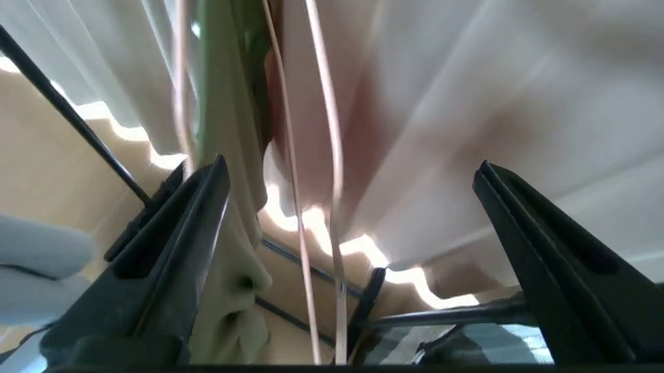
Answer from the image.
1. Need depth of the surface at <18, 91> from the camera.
1142 mm.
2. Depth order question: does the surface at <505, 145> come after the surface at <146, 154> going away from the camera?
Nope.
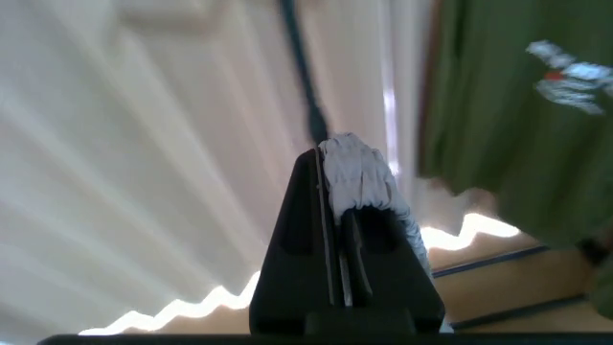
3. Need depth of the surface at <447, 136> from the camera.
673 mm.
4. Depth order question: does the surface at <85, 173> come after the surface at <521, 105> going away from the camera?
Yep.
